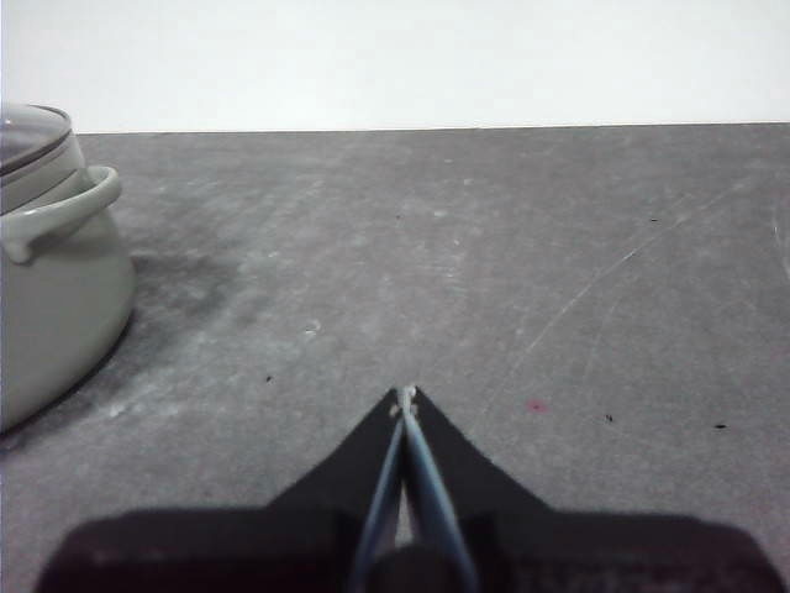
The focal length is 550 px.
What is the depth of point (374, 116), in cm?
77.8
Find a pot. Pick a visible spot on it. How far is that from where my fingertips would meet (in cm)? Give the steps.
Where the fingertips would meet: pixel (404, 402), depth ≈ 13.4 cm
Pot: pixel (49, 272), depth ≈ 29.4 cm
Forward = object depth - fingertip depth = 29.4 - 13.4 = 16.0 cm
Right of the fingertips ≈ -18.6 cm
Down from the fingertips ≈ -3.8 cm
Distance = √(forward² + right² + down²) = √(16.0² + (-18.6)² + (-3.8)²) = 24.8 cm
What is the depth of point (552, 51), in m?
0.69
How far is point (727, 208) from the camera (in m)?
0.48
